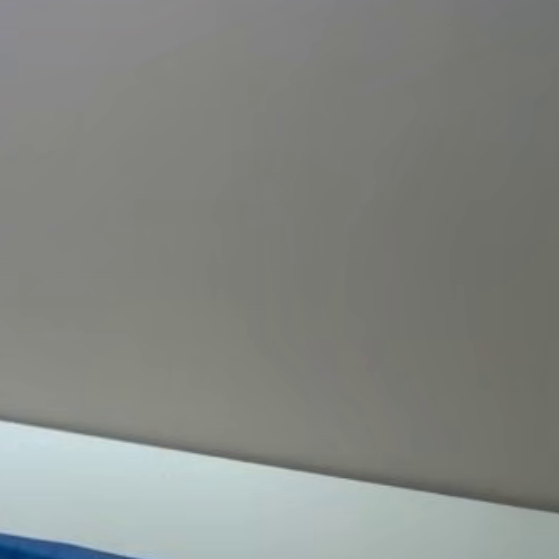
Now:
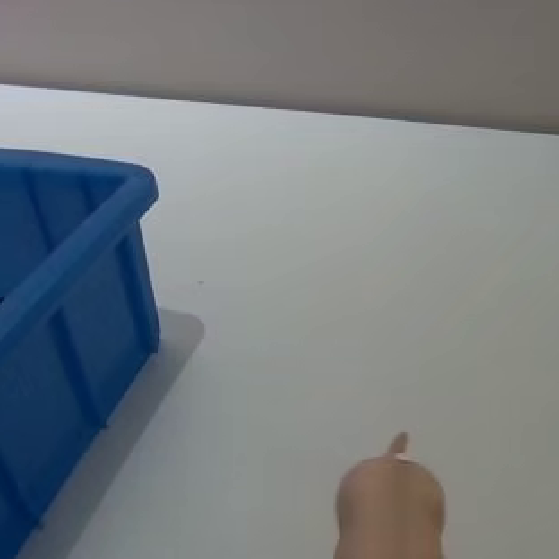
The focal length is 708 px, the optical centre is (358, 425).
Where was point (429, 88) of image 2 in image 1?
[467, 472]
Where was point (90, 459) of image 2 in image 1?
out of view
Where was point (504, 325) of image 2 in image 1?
out of view
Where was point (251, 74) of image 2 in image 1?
[326, 450]
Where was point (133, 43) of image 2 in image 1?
[237, 422]
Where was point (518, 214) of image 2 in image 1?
out of view
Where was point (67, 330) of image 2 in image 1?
out of view
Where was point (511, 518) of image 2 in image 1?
out of view
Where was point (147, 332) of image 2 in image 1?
out of view
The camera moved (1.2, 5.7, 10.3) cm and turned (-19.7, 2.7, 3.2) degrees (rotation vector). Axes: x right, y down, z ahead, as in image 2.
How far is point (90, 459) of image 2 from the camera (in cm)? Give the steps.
Same point in image 1: out of view, so can't triangulate
Depth by eye ≈ 25.2 cm
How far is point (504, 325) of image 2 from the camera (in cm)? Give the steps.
Same point in image 1: out of view, so can't triangulate
Depth by eye ≈ 31.6 cm
